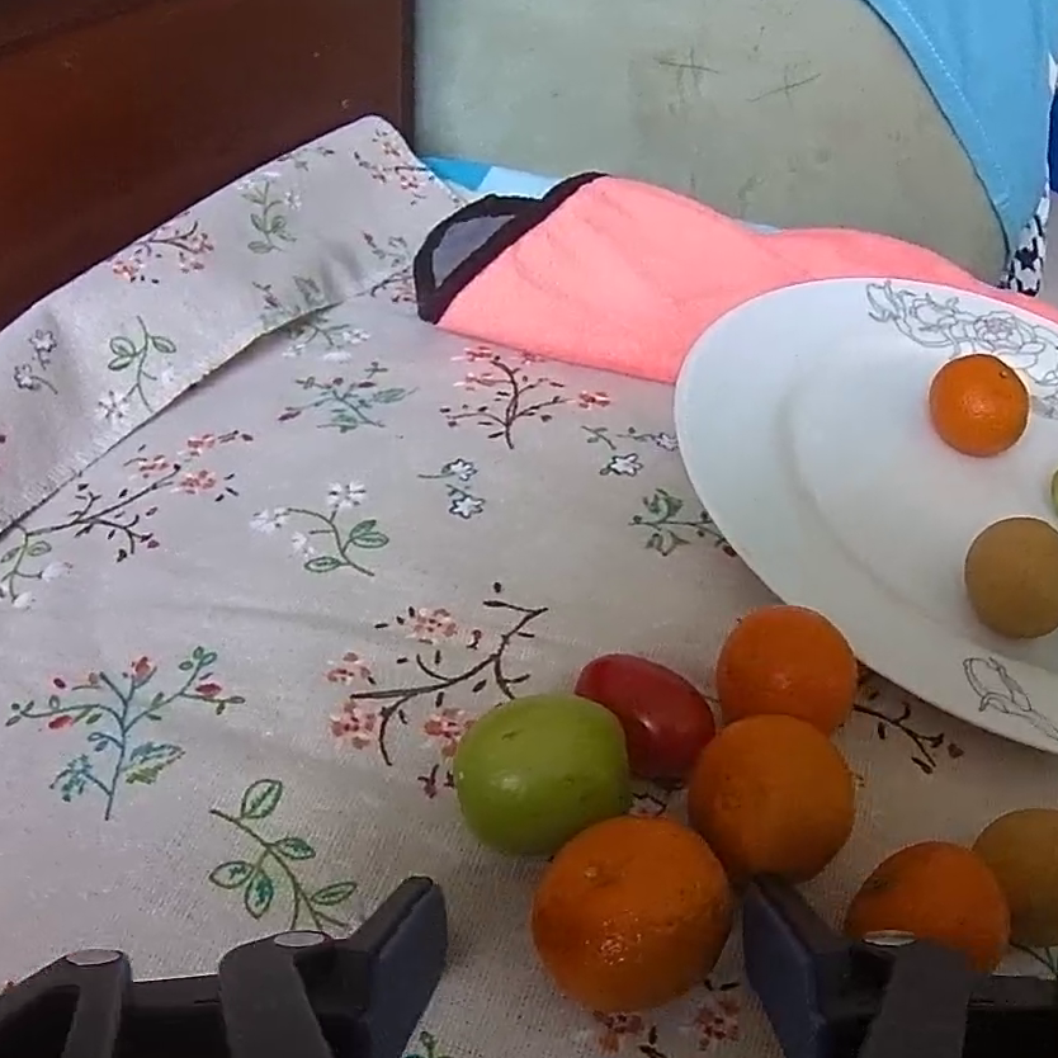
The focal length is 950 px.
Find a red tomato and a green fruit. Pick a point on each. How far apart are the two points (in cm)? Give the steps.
Red tomato: pixel (666, 723), depth ~ 18.5 cm
Green fruit: pixel (539, 769), depth ~ 16.5 cm
Gap across the image ~ 2.4 cm
Depth gap = 18.5 - 16.5 = 2.0 cm
Total distance = sqrt(gap across the image**2 + depth gap**2) = sqrt(2.4**2 + 2.0**2) = 3.1 cm
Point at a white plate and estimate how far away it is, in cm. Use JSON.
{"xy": [807, 443], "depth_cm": 26.1}
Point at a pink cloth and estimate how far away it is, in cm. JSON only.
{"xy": [617, 282], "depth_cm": 29.9}
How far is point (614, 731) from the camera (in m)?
0.17
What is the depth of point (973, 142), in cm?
35.7
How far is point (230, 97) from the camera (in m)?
0.30
